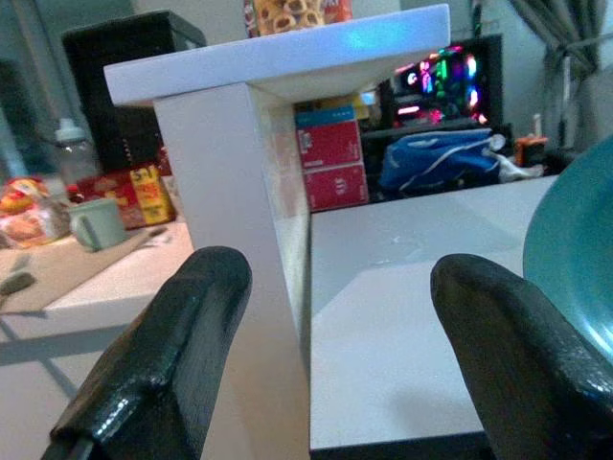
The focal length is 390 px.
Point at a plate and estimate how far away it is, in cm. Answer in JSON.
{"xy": [569, 239], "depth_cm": 25.6}
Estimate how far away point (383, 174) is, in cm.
103.3
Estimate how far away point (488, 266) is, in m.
0.085
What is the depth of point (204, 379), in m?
0.074
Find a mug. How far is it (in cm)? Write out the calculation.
Position in the image: (97, 224)
Endpoints: (88, 201), (104, 247)
Span in the image = √((104 - 88)² + (247 - 201)²) = 49 px
Real span ≈ 8.4 cm
Distance from the camera = focal length × real span / span in the image = 390 × 8.4 / 49 = 66.9 cm
